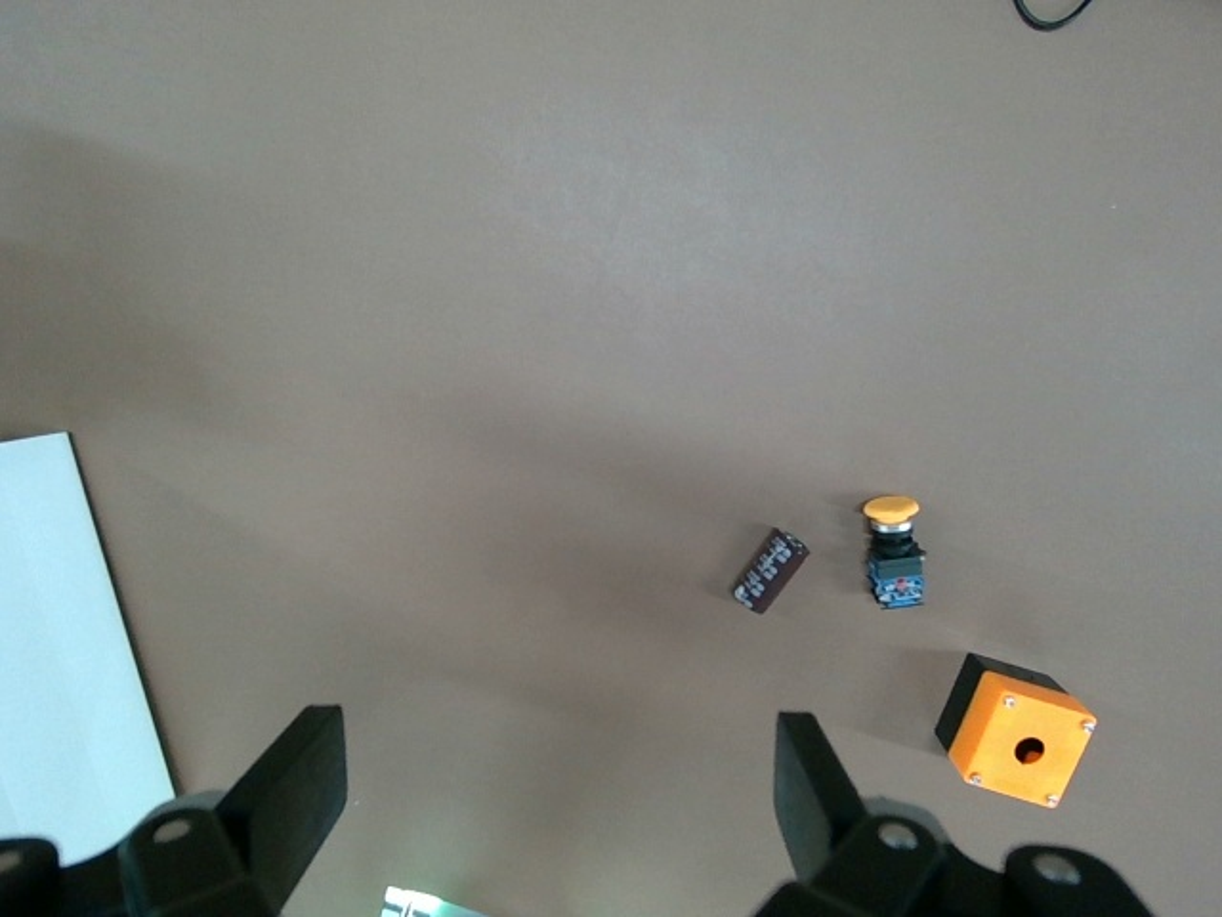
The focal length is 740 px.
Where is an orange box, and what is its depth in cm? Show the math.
Location: (1012, 730)
Endpoints: (990, 787), (1038, 673)
Apparent size = sqrt((1038 - 990)^2 + (787 - 673)^2) = 124 px
Real size: about 9.6 cm
Depth = focal length * real size / apparent size = 740 * 9.6 / 124 = 57.3 cm
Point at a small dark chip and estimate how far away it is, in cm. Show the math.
Location: (778, 558)
Endpoints: (745, 606), (793, 537)
Apparent size = sqrt((793 - 745)^2 + (606 - 537)^2) = 84 px
Real size: about 6.3 cm
Depth = focal length * real size / apparent size = 740 * 6.3 / 84 = 55.5 cm
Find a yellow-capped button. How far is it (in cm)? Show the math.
Location: (888, 511)
Endpoints: (863, 510), (919, 510)
Apparent size = 919 - 863 = 56 px
Real size: about 3.8 cm
Depth = focal length * real size / apparent size = 740 * 3.8 / 56 = 50.2 cm
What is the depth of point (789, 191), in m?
0.53
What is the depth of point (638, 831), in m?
0.63
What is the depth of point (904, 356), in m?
0.54
